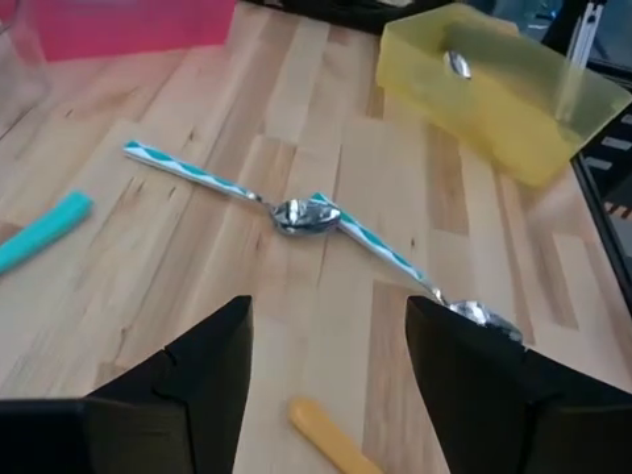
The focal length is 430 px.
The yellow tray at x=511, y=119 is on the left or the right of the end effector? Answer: Right
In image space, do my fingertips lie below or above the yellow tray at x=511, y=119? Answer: Below
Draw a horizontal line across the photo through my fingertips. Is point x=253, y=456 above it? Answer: No
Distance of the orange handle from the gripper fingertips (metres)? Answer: 0.179 meters
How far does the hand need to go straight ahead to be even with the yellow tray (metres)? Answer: 0.355 meters
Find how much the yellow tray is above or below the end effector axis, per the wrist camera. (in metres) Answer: Up 0.025 meters
